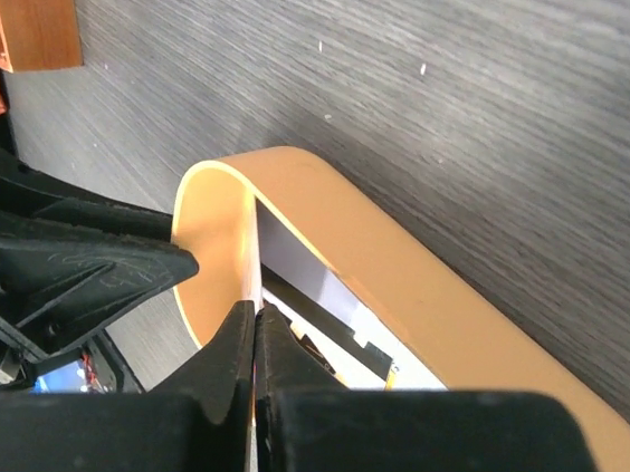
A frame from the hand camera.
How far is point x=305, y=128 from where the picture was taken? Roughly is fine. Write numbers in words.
Nineteen centimetres
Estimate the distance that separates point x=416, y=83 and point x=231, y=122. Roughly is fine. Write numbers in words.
Ten centimetres
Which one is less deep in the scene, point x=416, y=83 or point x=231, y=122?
Point x=416, y=83
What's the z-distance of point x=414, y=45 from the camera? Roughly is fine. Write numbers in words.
Fifteen centimetres
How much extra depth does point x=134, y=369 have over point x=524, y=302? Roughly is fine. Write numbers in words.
Thirty centimetres
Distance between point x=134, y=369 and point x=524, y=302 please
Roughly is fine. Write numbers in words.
Forty centimetres
